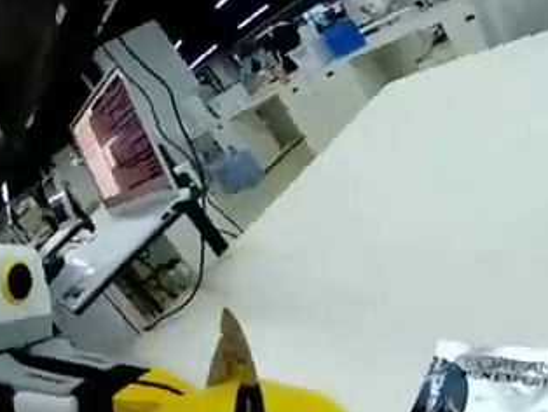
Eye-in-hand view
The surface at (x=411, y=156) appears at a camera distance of 21.8 inches.
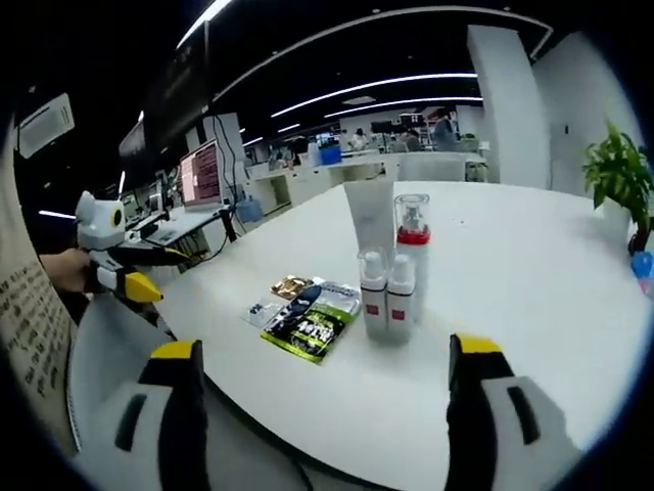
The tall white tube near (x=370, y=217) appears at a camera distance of 9.8 inches.
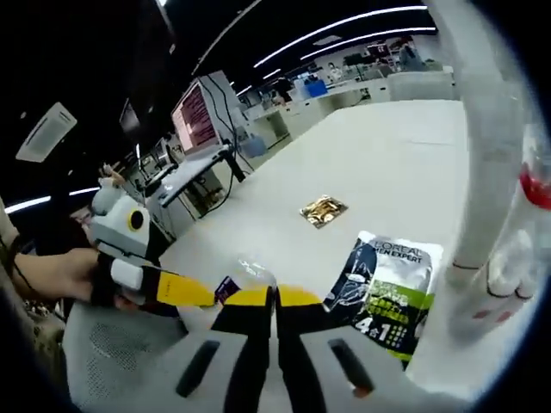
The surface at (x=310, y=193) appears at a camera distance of 14.3 inches.
